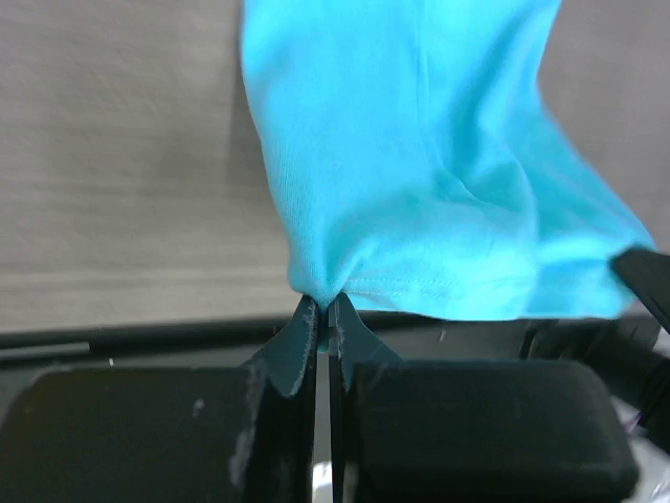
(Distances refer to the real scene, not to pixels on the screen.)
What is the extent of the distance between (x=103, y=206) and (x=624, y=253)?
0.825ft

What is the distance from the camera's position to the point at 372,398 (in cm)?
3.8

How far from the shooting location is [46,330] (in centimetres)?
20.9

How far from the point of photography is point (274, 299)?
25.5cm

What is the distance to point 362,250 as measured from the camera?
0.15 metres

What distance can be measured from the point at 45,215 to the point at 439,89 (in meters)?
0.22

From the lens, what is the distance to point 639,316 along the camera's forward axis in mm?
409

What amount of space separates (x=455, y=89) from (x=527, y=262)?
4.78 inches

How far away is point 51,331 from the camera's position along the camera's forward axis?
0.21m

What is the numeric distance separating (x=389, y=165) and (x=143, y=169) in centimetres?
12.4

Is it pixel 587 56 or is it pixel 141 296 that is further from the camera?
pixel 587 56

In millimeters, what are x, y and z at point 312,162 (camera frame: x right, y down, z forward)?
(-10, -39, 177)

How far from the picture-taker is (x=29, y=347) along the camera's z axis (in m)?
0.21

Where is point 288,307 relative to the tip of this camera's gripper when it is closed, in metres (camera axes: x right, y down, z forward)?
(-0.027, 0.016, 0.111)

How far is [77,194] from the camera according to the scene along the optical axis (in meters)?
0.20

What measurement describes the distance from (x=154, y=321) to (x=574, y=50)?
1.103 feet

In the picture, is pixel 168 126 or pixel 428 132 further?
pixel 428 132

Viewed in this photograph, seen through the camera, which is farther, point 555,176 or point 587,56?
point 587,56

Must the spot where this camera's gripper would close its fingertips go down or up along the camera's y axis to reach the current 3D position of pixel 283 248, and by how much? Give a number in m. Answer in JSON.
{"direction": "up", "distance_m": 0.021}

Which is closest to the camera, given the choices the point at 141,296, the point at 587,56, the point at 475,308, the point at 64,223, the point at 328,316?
the point at 328,316

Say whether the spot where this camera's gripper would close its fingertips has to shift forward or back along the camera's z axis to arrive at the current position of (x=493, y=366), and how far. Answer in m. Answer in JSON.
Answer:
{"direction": "back", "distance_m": 0.114}

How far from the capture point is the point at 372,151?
201mm

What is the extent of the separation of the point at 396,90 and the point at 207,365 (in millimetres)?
194

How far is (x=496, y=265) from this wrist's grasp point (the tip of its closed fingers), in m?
0.07

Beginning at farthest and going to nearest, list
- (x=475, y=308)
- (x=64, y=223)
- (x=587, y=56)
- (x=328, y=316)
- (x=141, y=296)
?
(x=587, y=56), (x=141, y=296), (x=64, y=223), (x=475, y=308), (x=328, y=316)

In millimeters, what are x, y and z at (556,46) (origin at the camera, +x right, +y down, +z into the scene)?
(155, -146, 286)

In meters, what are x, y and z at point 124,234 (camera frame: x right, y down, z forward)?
(-0.109, -0.010, 0.211)
